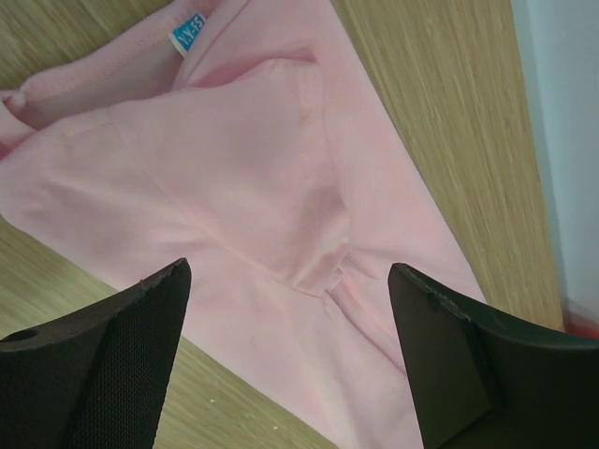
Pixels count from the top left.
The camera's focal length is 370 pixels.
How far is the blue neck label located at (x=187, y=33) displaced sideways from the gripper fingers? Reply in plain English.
2.3 in left, approximately.
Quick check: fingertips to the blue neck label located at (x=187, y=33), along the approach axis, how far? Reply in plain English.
5.2 in forward.
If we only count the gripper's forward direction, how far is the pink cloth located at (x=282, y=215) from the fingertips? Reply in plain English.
3.9 in forward.
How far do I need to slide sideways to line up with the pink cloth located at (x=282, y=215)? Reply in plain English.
For the pink cloth located at (x=282, y=215): 0.4 in left.
